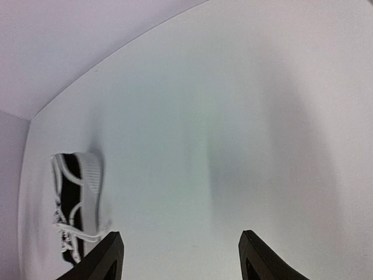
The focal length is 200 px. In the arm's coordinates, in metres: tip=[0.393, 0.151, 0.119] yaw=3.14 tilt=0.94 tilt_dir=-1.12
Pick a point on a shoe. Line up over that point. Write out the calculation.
Shoe: at (74, 201)
Spot straight below the gripper: (242, 223)
Error right in the image ≈ -0.237 m
Error up in the image ≈ 0.025 m
Image right, in the arm's axes = (cos(yaw), sin(yaw)) = (cos(3.14), sin(3.14)) = (-1.000, 0.002)
Image up, in the arm's axes = (-sin(yaw), cos(yaw)) = (-0.002, -1.000)
Move = error right × image right + error up × image up = -0.237 × (-1.000, 0.002) + 0.025 × (-0.002, -1.000) = (0.237, -0.025) m
Target = tip + move = (0.393, 0.151) + (0.237, -0.025) = (0.630, 0.126) m
Distance to move = √(0.237² + (-0.025)²) = 0.238 m
Lined up before moving (within 0.02 m)? 0.238 ≥ 0.02, so no
